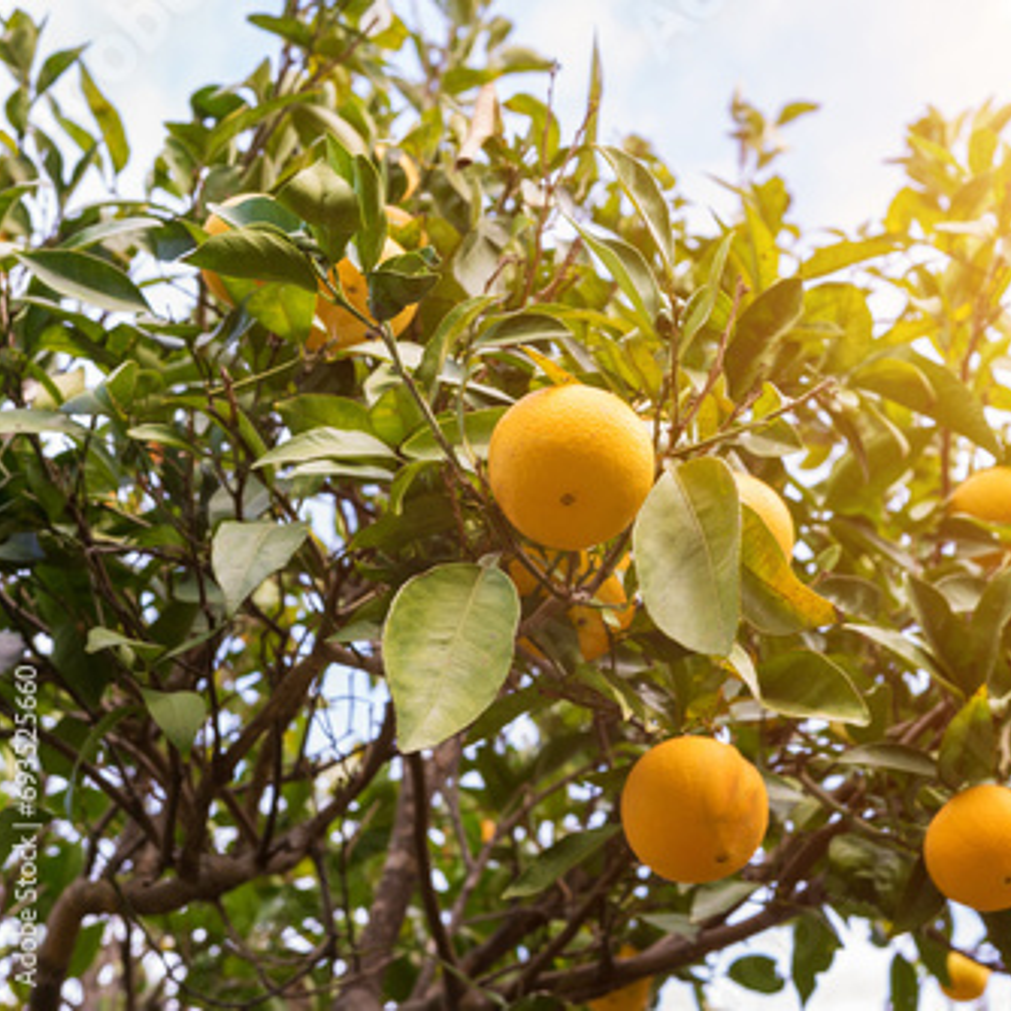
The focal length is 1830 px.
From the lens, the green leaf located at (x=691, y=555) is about 32.5 inches away.
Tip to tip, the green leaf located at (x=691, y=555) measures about 3.3 inches.
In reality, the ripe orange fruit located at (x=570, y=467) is 2.9 inches wide.
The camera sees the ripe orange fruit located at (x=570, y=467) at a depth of 32.2 inches.
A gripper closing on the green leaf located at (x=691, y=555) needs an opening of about 1.8 inches.
